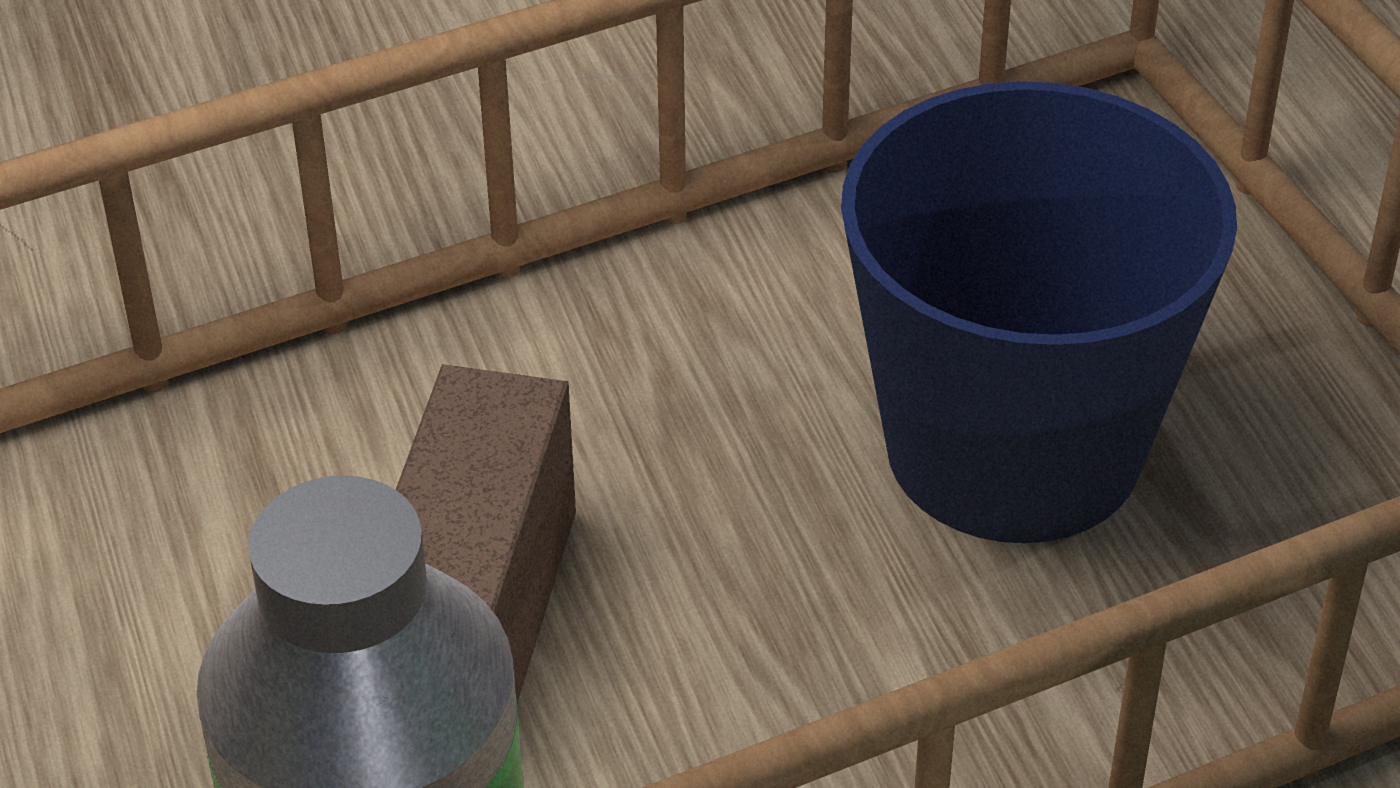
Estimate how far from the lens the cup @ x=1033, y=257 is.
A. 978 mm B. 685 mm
B. 685 mm

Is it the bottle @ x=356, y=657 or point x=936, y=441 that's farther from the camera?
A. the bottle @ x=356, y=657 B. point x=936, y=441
B. point x=936, y=441

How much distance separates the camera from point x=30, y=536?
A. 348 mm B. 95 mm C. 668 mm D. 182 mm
C. 668 mm

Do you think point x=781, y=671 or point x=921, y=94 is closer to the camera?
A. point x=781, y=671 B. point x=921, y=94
A. point x=781, y=671

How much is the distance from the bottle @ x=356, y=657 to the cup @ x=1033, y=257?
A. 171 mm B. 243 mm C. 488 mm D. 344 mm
B. 243 mm

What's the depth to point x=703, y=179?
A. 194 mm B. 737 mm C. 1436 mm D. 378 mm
B. 737 mm

